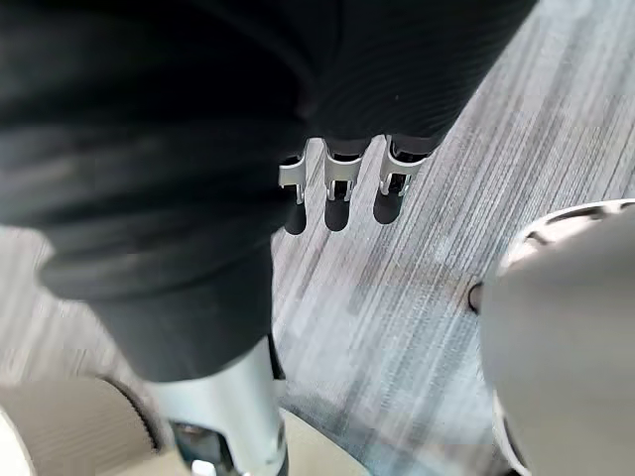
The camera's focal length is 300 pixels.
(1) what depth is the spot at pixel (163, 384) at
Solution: 2.7 inches.
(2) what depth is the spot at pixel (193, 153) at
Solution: 1.9 inches.
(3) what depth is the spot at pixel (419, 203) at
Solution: 20.3 inches.
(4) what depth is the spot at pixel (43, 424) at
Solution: 23.8 inches.
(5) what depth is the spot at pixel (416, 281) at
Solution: 20.0 inches.
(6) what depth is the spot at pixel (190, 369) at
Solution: 2.6 inches.
